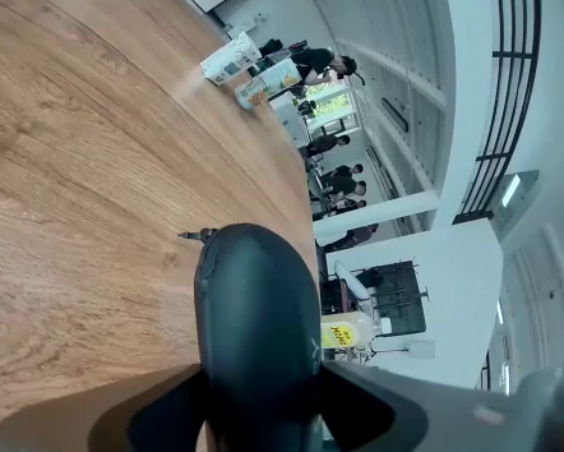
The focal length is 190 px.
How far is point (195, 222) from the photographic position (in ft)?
0.623

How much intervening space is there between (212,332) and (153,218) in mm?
116

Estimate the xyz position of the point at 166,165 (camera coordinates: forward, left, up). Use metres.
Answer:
(0.176, 0.114, 0.066)

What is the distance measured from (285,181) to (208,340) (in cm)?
48.0

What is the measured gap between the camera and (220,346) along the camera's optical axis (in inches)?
3.09

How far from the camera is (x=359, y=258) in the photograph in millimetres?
3378

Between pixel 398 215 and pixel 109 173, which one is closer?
pixel 109 173

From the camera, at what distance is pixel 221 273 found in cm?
8.9

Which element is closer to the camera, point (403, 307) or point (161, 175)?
point (161, 175)

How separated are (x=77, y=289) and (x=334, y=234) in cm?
348.0

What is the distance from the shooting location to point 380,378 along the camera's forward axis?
67 mm

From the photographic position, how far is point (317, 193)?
2730 millimetres

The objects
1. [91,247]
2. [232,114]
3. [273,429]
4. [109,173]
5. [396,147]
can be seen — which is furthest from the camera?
[396,147]

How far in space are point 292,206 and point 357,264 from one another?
318.8cm

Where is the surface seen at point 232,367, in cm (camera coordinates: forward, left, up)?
(7.5, 2.2, -6.7)

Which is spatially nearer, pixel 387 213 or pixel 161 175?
pixel 161 175

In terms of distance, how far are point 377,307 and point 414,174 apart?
8.638 ft

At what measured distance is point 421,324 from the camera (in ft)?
7.855

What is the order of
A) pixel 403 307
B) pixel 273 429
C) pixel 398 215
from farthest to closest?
1. pixel 398 215
2. pixel 403 307
3. pixel 273 429

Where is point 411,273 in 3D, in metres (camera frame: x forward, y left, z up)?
(2.818, -2.112, -0.684)

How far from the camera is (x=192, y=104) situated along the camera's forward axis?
0.810 ft

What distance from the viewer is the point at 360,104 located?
4547 mm

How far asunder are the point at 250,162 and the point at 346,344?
0.397 metres
